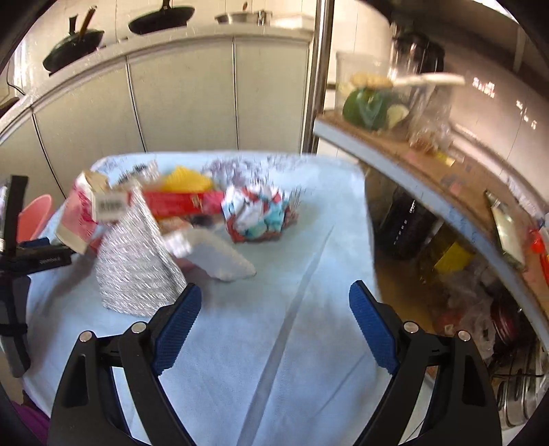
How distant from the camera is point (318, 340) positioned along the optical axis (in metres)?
0.15

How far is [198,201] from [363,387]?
9.21 inches

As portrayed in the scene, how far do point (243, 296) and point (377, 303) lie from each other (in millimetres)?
121

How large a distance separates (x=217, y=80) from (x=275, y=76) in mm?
267

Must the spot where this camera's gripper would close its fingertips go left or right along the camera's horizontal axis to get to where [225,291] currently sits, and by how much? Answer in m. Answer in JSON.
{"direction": "left", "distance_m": 0.046}

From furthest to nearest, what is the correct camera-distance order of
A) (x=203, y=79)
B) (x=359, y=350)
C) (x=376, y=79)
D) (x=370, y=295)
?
(x=203, y=79) → (x=376, y=79) → (x=359, y=350) → (x=370, y=295)

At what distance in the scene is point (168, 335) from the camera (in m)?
0.07

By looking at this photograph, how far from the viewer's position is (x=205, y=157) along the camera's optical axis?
311 mm

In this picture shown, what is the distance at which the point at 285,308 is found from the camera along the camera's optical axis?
0.17 meters

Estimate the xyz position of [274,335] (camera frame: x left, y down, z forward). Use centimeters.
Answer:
(0.1, 8.7, 15.3)

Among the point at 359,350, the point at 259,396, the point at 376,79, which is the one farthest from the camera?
the point at 376,79

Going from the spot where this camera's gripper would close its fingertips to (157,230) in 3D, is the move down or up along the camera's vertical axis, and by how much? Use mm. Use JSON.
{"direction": "up", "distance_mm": 34}

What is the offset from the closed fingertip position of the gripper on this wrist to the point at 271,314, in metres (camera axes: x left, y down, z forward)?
(0.004, 0.037, 0.036)

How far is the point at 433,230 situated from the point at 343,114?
0.50 meters

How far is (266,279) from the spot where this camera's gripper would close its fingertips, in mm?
63

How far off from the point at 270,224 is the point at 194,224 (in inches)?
3.63

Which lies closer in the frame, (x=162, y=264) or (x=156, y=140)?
(x=162, y=264)

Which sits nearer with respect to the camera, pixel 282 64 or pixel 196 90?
pixel 196 90

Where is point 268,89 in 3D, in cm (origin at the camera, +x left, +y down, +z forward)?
(3.0, -59.7, 78.2)

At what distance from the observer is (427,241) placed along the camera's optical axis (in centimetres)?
58.6

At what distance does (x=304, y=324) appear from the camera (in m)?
0.16

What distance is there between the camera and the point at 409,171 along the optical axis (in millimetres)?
295

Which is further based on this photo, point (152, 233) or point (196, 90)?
point (196, 90)

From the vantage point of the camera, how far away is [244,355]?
140 mm

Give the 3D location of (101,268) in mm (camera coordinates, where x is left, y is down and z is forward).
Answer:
(156, 37, 139)

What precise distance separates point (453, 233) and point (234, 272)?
613mm

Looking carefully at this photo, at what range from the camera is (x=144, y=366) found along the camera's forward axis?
1.86 inches
